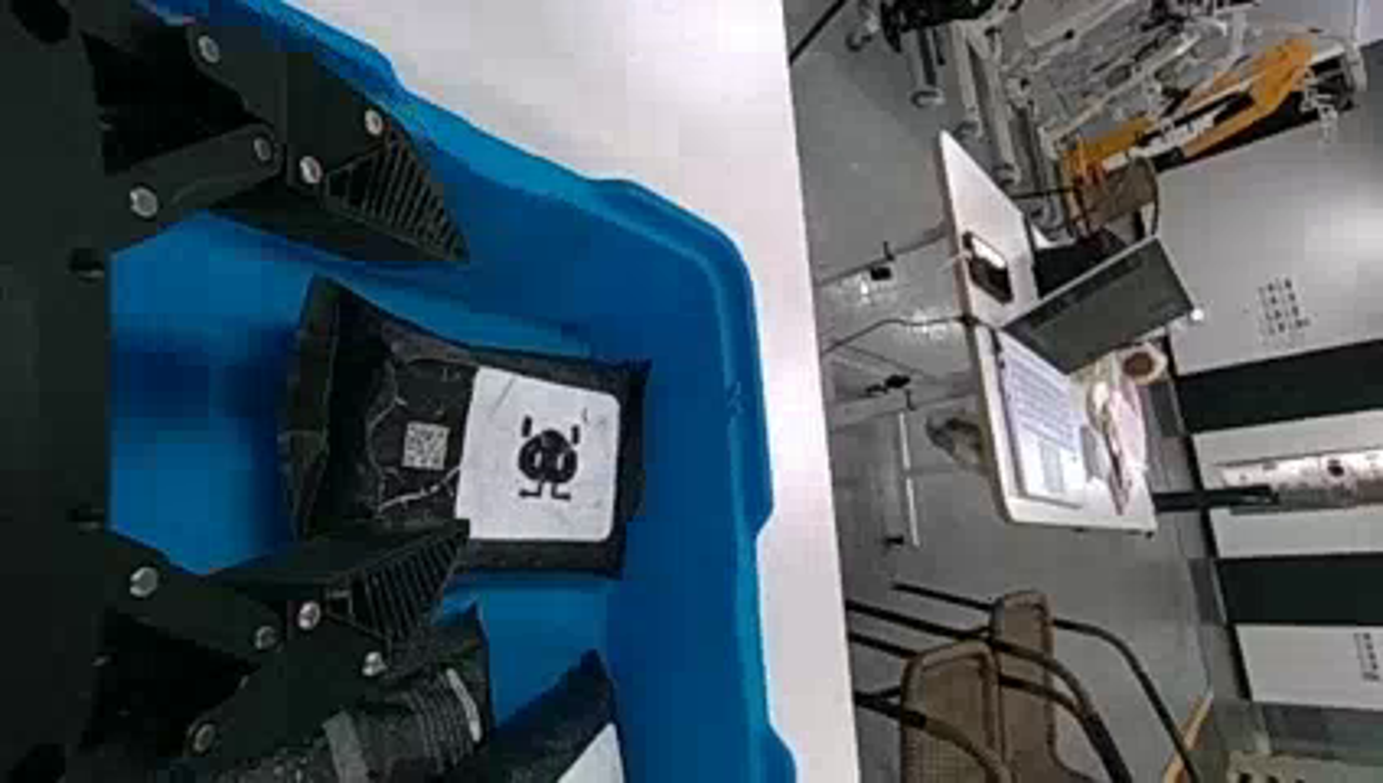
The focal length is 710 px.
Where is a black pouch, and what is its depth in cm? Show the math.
Position in the image: (487, 435)
Edges: (288, 402), (640, 472)
Size in the image = sqrt((640 - 288)^2 + (472 - 402)^2) = 359 px
Physical size ≈ 13.4 cm
Depth = focal length * physical size / size in the image = 710 * 13.4 / 359 = 26.5 cm
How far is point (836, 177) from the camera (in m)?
2.463
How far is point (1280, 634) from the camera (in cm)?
625.1
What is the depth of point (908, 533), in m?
2.125
